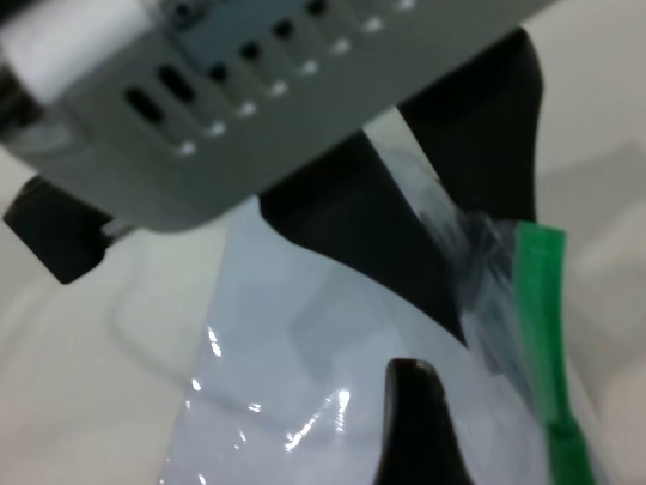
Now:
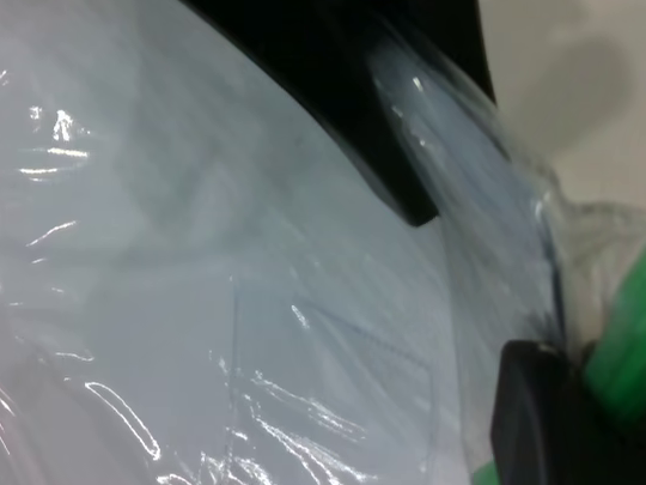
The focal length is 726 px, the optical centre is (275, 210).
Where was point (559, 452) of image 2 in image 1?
on the gripper
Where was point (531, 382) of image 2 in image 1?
on the gripper
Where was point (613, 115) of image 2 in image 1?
out of view
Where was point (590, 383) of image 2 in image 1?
on the gripper
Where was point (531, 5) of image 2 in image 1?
[635, 183]
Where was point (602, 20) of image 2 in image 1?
out of view
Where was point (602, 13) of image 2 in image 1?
out of view
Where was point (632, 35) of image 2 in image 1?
out of view
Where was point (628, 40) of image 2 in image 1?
out of view
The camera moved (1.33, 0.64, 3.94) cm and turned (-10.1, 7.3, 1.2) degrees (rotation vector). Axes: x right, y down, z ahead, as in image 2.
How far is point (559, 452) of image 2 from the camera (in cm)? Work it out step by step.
Same point in image 1: it moves with the camera, so can't triangulate
Estimated depth ≈ 9.6 cm
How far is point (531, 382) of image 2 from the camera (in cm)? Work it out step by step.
Same point in image 1: it moves with the camera, so can't triangulate
Estimated depth ≈ 11.6 cm
